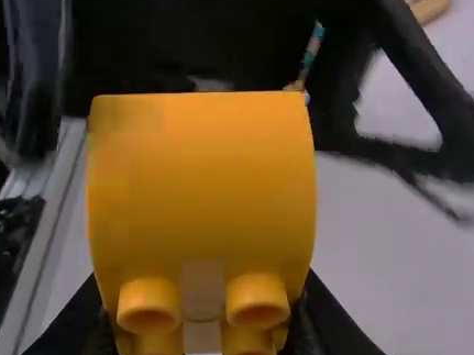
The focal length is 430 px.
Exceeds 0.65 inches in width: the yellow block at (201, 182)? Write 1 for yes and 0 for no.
1
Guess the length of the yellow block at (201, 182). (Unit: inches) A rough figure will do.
2 inches
